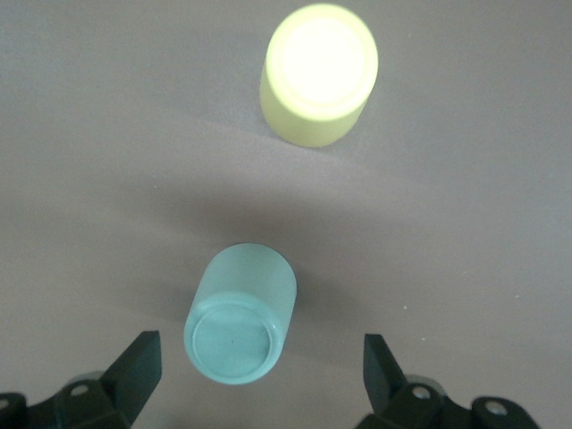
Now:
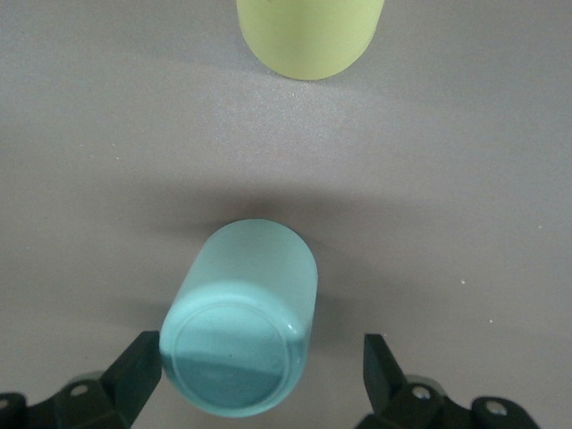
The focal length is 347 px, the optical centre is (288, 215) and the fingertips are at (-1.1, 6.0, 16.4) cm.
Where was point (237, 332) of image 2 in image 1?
[238, 326]
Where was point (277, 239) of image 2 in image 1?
[270, 262]
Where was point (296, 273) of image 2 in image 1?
[281, 289]
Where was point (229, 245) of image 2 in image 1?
[234, 263]
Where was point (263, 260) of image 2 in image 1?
[259, 278]
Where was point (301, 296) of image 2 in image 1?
[284, 306]
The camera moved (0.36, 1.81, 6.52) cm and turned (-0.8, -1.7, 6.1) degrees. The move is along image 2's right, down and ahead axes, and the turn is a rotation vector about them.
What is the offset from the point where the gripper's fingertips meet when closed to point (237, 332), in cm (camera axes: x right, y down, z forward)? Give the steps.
In image 1: (238, 326)
Lens distortion: small
Corrected for the turn = (238, 326) rotated by (0.8, 1.7, -6.1) degrees = (260, 324)
Shift in x = 260 - 237 = 23 px
Pixels from centre = 260 - 288 = -28 px
Depth = (focal length * move right - pixels from centre * move ahead) / shift = (347 * 0.36 - (-28) * 6.52) / 23 = (124.92 - (-182.56)) / 23 = 307.48 / 23 = 13.4 cm
Right of the camera = (x - centre x) * depth / focal length = (237 - 288) * 13.4 / 347 = -2.0 cm
Down from the camera = (y - centre y) * depth / focal length = (332 - 215) * 13.4 / 347 = 4.5 cm
Offset = (right, down, depth) - fingertips = (-2.0, 4.5, 13.4) - (-1.1, 6.0, 16.4) = (-0.9, -1.5, -3.0) cm
If I closed now, would that point be between the fingertips? maybe
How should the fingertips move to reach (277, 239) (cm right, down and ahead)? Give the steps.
In image 1: (270, 262)
Lens distortion: small
Corrected for the turn = (270, 262) rotated by (0.8, 1.7, -6.1) degrees = (285, 258)
Shift in y = 258 - 239 = 19 px
Pixels from centre = 258 - 215 = 43 px
Depth = (focal length * move down - pixels from centre * move ahead) / shift = (347 * 1.81 - 43 * 6.52) / 19 = (628.07 - 280.36) / 19 = 347.71 / 19 = 18.3 cm
Right of the camera = (x - centre x) * depth / focal length = (277 - 288) * 18.3 / 347 = -0.6 cm
Down from the camera = (y - centre y) * depth / focal length = (239 - 215) * 18.3 / 347 = 1.3 cm
Offset = (right, down, depth) - fingertips = (-0.6, 1.3, 18.3) - (-1.1, 6.0, 16.4) = (0.5, -4.7, 1.9) cm
If I closed now, would that point be between the fingertips? no
